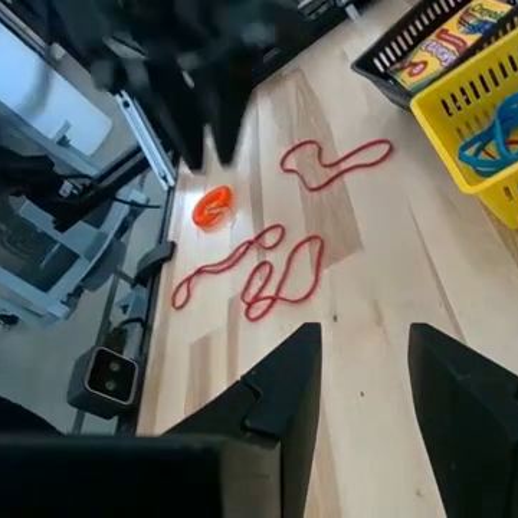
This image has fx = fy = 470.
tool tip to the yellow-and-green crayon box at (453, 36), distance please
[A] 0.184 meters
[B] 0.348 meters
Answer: [B]
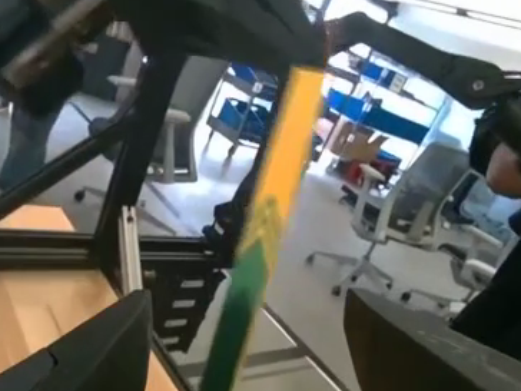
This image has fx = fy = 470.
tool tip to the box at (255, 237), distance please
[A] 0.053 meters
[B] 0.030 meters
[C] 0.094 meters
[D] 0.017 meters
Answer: [B]
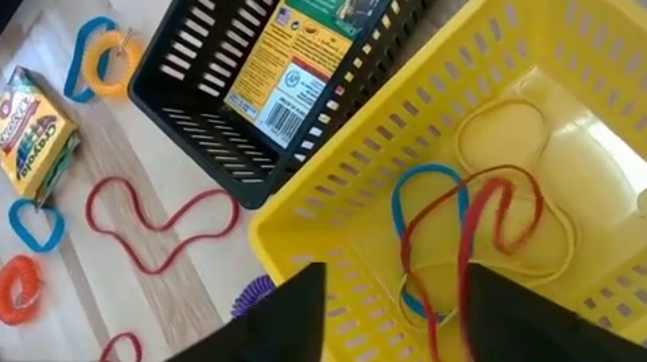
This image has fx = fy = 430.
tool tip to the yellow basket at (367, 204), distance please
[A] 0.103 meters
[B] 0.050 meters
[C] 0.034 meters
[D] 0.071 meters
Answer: [A]
